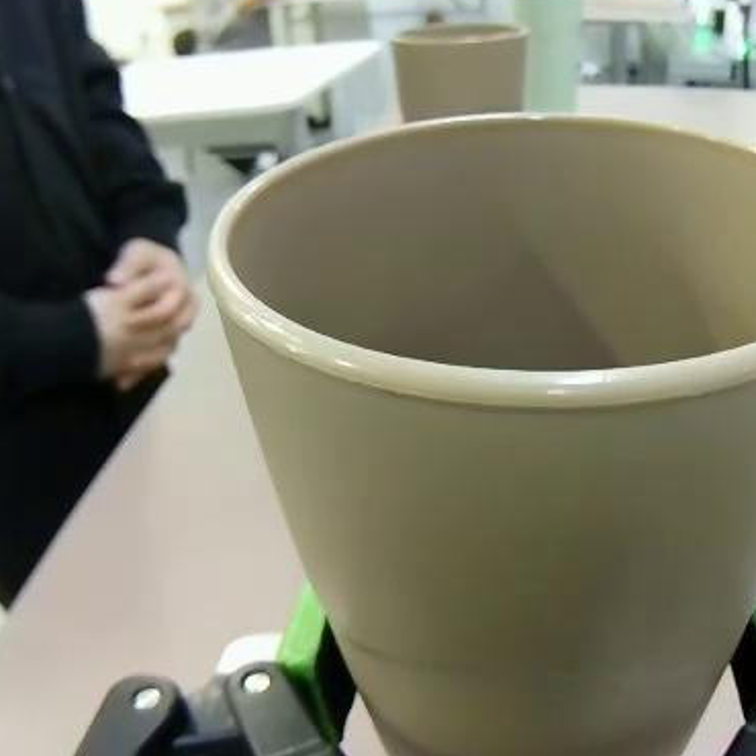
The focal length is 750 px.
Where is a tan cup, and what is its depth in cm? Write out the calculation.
Position in the image: (456, 70)
Edge pixels: (397, 76), (523, 63)
Size in the image = sqrt((523 - 397)^2 + (76 - 63)^2) = 127 px
Real size ≈ 7.6 cm
Depth = focal length * real size / size in the image = 750 * 7.6 / 127 = 44.9 cm
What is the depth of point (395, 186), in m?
0.113
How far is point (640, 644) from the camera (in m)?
0.079
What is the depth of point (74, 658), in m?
0.232
